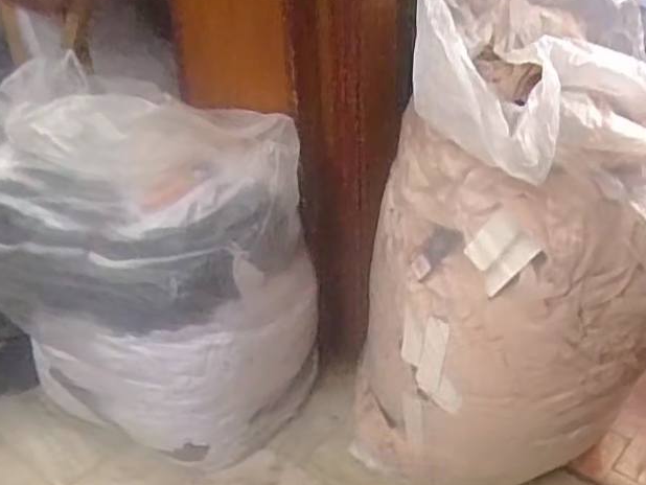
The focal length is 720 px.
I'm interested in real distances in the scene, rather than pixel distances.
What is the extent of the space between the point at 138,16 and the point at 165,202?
1.756 feet

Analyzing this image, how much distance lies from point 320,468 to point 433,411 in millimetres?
281

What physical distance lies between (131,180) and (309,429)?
0.60m

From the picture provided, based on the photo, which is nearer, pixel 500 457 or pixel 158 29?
pixel 500 457

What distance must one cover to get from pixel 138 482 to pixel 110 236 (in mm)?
479

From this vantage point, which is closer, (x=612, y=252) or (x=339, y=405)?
(x=612, y=252)

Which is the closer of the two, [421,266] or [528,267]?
[528,267]

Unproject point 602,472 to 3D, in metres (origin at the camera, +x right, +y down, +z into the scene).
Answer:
(0.499, 0.411, 1.260)

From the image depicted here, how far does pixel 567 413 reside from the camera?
1.03 m

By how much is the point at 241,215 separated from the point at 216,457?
1.572ft

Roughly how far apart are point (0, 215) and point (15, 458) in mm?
488

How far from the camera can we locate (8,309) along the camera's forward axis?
1.30 meters

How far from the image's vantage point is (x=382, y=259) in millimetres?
1226

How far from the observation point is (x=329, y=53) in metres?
1.13

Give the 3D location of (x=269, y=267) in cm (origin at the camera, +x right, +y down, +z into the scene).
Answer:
(-8.9, 4.1, 121.7)

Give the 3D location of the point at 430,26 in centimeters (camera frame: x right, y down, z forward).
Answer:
(13.2, -26.6, 86.5)

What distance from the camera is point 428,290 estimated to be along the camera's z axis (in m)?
1.14

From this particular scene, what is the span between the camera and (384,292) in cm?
122.9

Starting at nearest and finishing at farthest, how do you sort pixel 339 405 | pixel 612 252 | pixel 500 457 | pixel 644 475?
pixel 612 252, pixel 500 457, pixel 644 475, pixel 339 405

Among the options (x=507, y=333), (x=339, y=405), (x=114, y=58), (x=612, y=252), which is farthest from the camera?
(x=114, y=58)

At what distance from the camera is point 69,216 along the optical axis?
1.18 meters

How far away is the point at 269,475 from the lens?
1333mm

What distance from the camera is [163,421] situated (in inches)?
49.90
